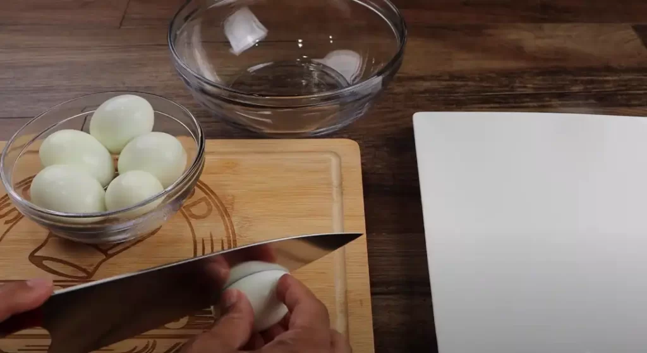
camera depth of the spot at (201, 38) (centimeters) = 68.5
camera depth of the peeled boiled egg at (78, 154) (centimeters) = 51.2
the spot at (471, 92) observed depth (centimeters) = 67.4
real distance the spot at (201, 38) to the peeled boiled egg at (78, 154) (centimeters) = 21.4
